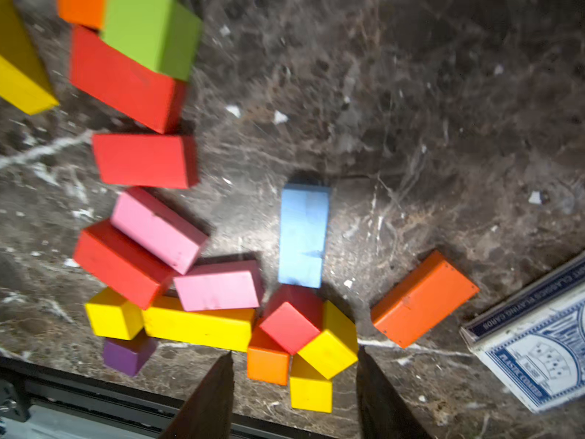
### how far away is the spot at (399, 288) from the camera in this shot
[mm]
~163 millimeters.

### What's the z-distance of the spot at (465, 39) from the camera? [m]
~0.122 meters.

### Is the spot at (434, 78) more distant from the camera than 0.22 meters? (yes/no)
No.

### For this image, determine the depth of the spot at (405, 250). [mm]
~159 millimeters.

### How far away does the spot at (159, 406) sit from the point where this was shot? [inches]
~9.9 inches.

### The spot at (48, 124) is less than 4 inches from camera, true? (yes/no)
No.

